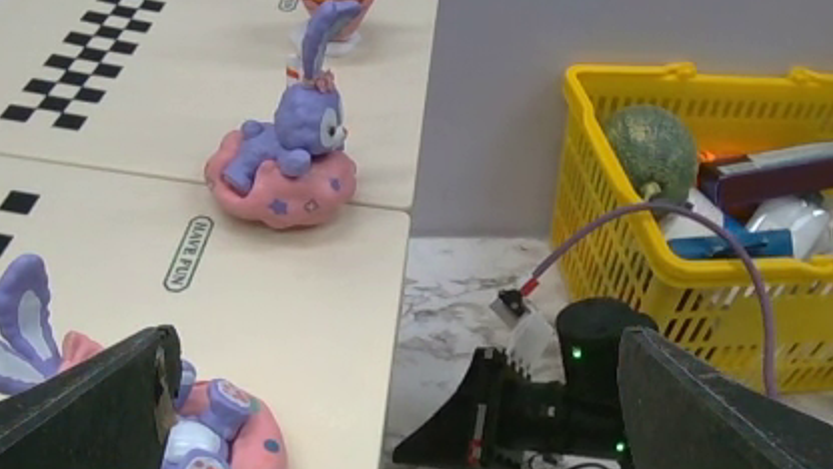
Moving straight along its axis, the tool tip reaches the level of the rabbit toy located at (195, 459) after 14 millimetres.
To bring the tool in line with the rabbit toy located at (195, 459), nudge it left.
